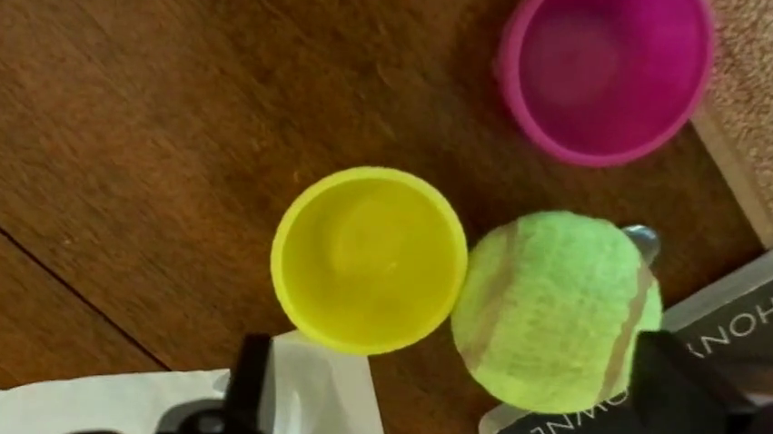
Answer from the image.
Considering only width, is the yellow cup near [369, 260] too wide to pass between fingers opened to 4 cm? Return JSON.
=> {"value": true}
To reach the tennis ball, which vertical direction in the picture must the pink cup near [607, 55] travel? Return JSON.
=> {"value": "down"}
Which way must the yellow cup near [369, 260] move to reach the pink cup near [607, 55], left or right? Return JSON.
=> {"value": "right"}
